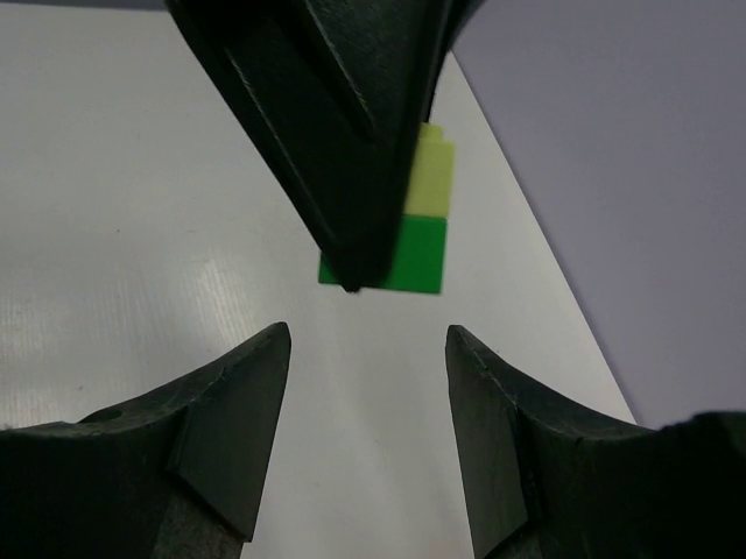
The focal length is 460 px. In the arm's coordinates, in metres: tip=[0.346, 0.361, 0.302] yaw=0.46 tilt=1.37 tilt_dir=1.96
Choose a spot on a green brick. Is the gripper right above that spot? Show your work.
Green brick: at (421, 245)
Spot straight below the gripper: (366, 333)
Error right in the picture ≈ -0.001 m
Error up in the picture ≈ 0.007 m
Picture right, in the arm's axes = (cos(yaw), sin(yaw)) = (cos(0.46), sin(0.46)) = (0.896, 0.444)
Picture up, in the arm's axes = (-sin(yaw), cos(yaw)) = (-0.444, 0.896)
Move = error right · picture right + error up · picture up = -0.001 · (0.896, 0.444) + 0.007 · (-0.444, 0.896) = (-0.004, 0.006) m
Goal = tip + move = (0.346, 0.361) + (-0.004, 0.006) = (0.342, 0.367) m
Distance to move = √((-0.004)² + 0.006²) = 0.007 m
Lined up (within 0.02 m)? 0.007 < 0.02, so yes
